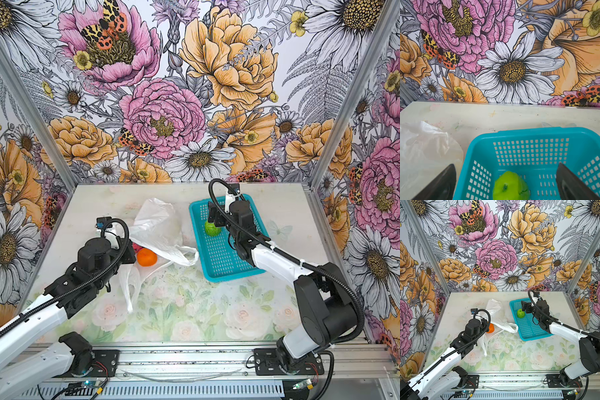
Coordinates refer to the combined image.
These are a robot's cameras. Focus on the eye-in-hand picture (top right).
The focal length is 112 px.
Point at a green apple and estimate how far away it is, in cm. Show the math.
Location: (510, 185)
Edge pixels: (494, 185), (527, 185)
Size in pixels = 527 - 494 = 33 px
Physical size: about 6.7 cm
Distance = focal length * physical size / size in pixels = 112 * 6.7 / 33 = 22.7 cm
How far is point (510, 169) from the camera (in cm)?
29.3
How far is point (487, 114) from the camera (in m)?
0.465
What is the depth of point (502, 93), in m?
0.490
